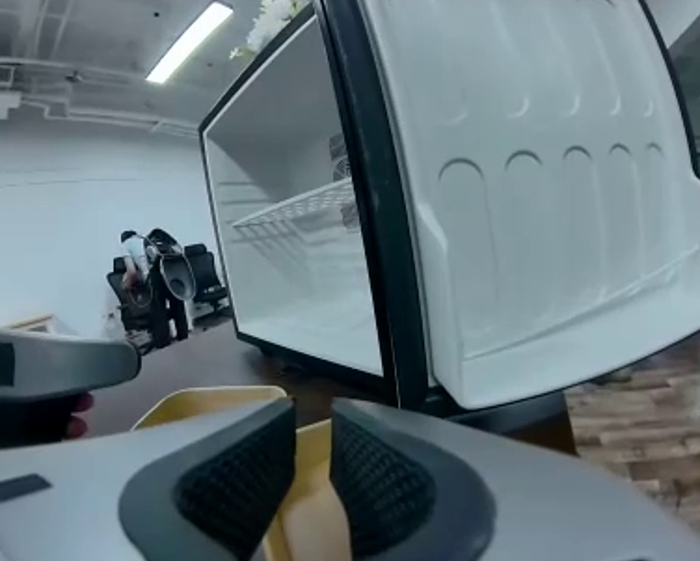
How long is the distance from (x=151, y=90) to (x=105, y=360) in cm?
418.7

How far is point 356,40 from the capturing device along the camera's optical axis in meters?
0.185

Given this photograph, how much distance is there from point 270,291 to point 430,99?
486 millimetres

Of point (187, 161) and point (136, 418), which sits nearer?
point (136, 418)

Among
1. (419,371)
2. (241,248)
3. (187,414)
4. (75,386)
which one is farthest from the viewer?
(241,248)

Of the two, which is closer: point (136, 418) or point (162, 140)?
point (136, 418)

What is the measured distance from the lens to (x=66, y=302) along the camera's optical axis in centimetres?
216.5

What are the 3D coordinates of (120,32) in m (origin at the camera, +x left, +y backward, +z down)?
(2.409, -1.772, -2.666)

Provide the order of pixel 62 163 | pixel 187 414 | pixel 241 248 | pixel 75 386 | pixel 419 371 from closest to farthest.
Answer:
pixel 75 386 < pixel 419 371 < pixel 187 414 < pixel 241 248 < pixel 62 163

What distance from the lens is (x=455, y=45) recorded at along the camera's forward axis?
193mm

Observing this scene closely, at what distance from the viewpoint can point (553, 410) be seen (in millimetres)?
253

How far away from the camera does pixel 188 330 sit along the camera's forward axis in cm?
285.9

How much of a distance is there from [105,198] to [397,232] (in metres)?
3.820

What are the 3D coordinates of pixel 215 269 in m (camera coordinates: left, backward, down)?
(1.841, -3.579, -0.141)

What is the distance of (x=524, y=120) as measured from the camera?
0.205m

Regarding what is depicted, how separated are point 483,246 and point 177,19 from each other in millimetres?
3814

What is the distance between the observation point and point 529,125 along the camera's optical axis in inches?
8.08

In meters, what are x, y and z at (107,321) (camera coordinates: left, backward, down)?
(2.731, -2.519, 0.510)

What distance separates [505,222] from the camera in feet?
0.726

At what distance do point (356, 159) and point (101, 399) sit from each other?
0.565 meters

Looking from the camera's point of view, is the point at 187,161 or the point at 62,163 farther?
the point at 187,161

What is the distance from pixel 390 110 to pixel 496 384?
0.731 ft

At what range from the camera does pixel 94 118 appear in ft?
6.765
